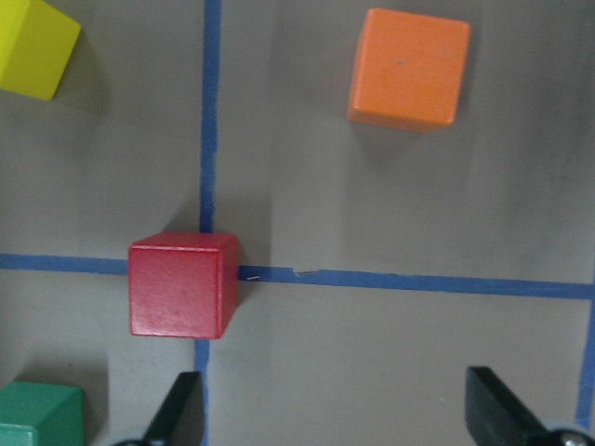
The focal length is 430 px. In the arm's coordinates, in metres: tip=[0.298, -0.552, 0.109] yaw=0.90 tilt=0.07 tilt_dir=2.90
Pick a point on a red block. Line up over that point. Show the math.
Red block: at (182, 273)
Spot straight below the gripper: (324, 305)
Gap right in the picture ≈ -0.073 m
Gap up in the picture ≈ 0.031 m
Picture right, in the arm's axes = (cos(yaw), sin(yaw)) = (cos(0.90), sin(0.90)) = (0.622, 0.783)
Picture up, in the arm's axes = (-sin(yaw), cos(yaw)) = (-0.783, 0.622)
Move = gap right * picture right + gap up * picture up = -0.073 * (0.622, 0.783) + 0.031 * (-0.783, 0.622) = (-0.070, -0.038) m
Target = tip + move = (0.298, -0.552) + (-0.070, -0.038) = (0.228, -0.590) m
Length of the move = sqrt((-0.070)^2 + (-0.038)^2) = 0.080 m
Lined up before moving (within 0.02 m)? 0.080 >= 0.02, so no
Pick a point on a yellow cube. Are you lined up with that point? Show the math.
Yellow cube: at (38, 36)
Spot straight below the gripper: (324, 305)
Gap right in the picture ≈ -0.147 m
Gap up in the picture ≈ 0.156 m
Picture right, in the arm's axes = (cos(yaw), sin(yaw)) = (cos(0.90), sin(0.90)) = (0.622, 0.783)
Picture up, in the arm's axes = (-sin(yaw), cos(yaw)) = (-0.783, 0.622)
Move = gap right * picture right + gap up * picture up = -0.147 * (0.622, 0.783) + 0.156 * (-0.783, 0.622) = (-0.214, -0.018) m
Target = tip + move = (0.298, -0.552) + (-0.214, -0.018) = (0.084, -0.570) m
Length of the move = sqrt((-0.214)^2 + (-0.018)^2) = 0.215 m
Lined up (within 0.02 m)? 0.215 >= 0.02, so no
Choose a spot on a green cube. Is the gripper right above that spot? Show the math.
Green cube: at (40, 413)
Spot straight below the gripper: (324, 305)
Gap right in the picture ≈ -0.167 m
Gap up in the picture ≈ -0.053 m
Picture right, in the arm's axes = (cos(yaw), sin(yaw)) = (cos(0.90), sin(0.90)) = (0.622, 0.783)
Picture up, in the arm's axes = (-sin(yaw), cos(yaw)) = (-0.783, 0.622)
Move = gap right * picture right + gap up * picture up = -0.167 * (0.622, 0.783) + (-0.053) * (-0.783, 0.622) = (-0.062, -0.164) m
Target = tip + move = (0.298, -0.552) + (-0.062, -0.164) = (0.236, -0.716) m
Length of the move = sqrt((-0.062)^2 + (-0.164)^2) = 0.175 m
Lined up (within 0.02 m)? 0.175 >= 0.02, so no
